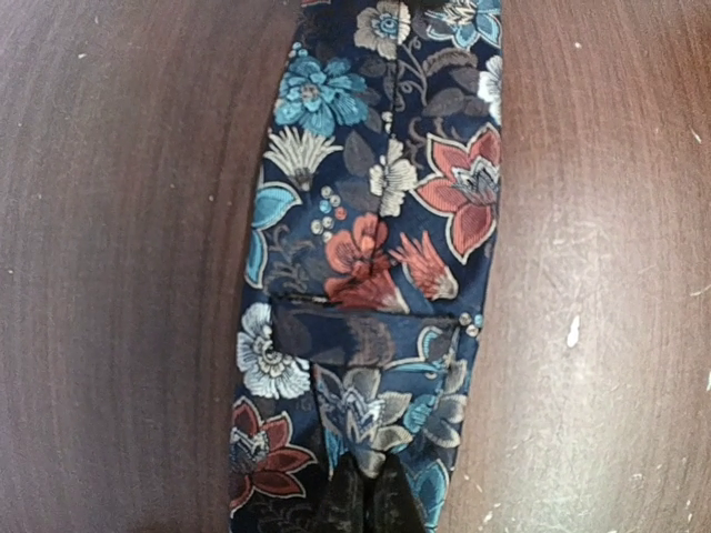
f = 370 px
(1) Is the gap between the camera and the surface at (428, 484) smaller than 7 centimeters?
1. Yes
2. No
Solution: 2
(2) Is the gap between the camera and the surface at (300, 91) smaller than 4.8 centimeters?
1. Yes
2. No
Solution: 2
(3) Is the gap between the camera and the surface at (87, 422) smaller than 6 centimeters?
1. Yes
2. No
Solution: 2
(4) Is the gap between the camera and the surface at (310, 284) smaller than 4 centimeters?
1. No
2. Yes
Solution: 1
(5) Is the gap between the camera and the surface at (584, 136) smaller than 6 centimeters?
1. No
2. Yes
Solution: 1
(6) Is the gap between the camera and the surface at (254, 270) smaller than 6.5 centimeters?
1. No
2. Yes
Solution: 1
